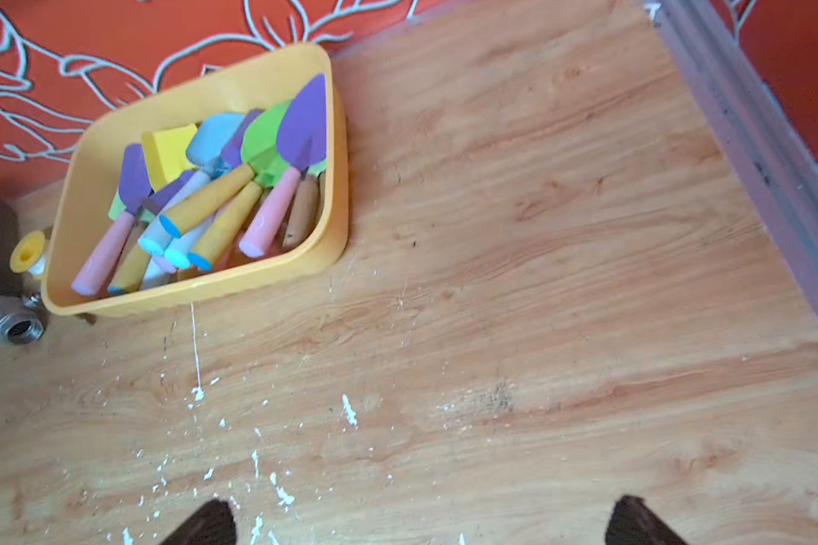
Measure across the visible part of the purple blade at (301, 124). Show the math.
Actual size ≈ 9.3 cm
Edges: (300, 169), (303, 87)
Size in pixels = √((303 - 300)² + (169 - 87)²) = 82 px
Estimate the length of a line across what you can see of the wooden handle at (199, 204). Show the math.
Actual size ≈ 10.3 cm
Edges: (165, 229), (251, 169)
Size in pixels = √((251 - 165)² + (229 - 169)²) = 105 px
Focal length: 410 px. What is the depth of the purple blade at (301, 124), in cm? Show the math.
Depth = focal length × actual size / size in pixels = 410 × 9.3 / 82 = 46.5 cm
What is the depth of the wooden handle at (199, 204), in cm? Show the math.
Depth = focal length × actual size / size in pixels = 410 × 10.3 / 105 = 40.2 cm
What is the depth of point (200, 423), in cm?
41.9
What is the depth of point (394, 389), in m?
0.374
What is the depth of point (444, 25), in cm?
50.3
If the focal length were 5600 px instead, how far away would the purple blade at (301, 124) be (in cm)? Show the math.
Depth = focal length × actual size / size in pixels = 5600 × 9.3 / 82 = 635.1 cm
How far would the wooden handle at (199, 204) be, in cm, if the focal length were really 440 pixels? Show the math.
Depth = focal length × actual size / size in pixels = 440 × 10.3 / 105 = 43.2 cm
